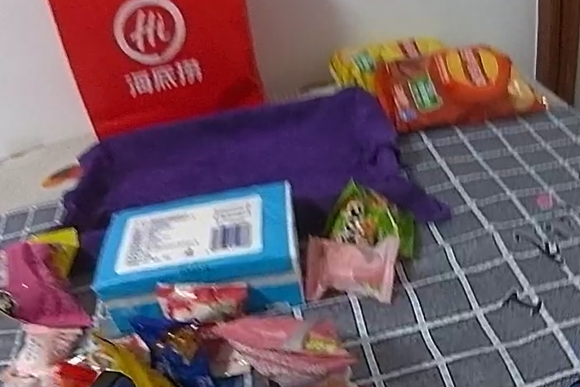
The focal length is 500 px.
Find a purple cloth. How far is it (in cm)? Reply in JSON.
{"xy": [316, 144], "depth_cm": 55.6}
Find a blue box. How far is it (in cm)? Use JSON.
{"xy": [234, 236], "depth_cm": 36.0}
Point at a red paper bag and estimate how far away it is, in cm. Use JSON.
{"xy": [148, 11], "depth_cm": 50.1}
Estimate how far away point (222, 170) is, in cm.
53.5
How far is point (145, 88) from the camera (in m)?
0.563
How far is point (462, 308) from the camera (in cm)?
35.9
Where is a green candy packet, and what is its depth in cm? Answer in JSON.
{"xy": [362, 218], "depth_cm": 39.3}
